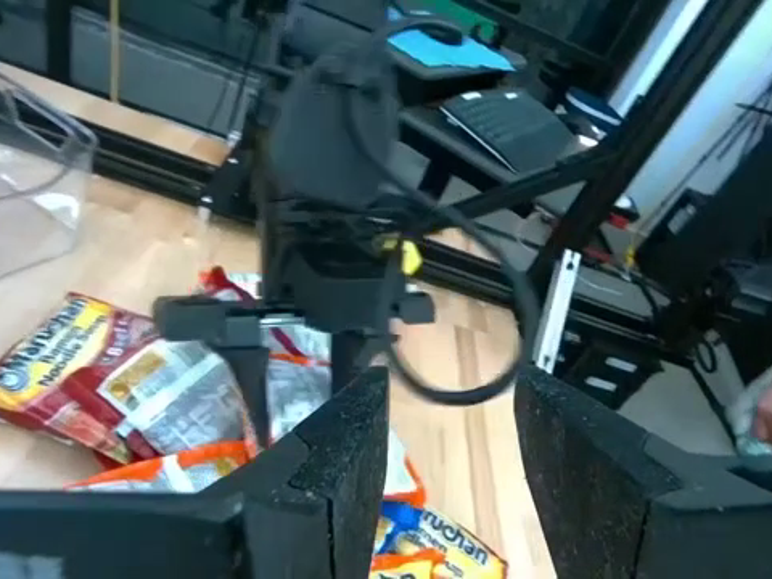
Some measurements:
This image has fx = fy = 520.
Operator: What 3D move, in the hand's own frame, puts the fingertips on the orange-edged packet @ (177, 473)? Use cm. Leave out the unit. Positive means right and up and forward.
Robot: [-15.4, -16.5, +17.5]
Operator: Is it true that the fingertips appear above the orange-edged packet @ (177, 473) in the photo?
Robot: yes
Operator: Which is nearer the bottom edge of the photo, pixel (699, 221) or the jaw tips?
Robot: the jaw tips
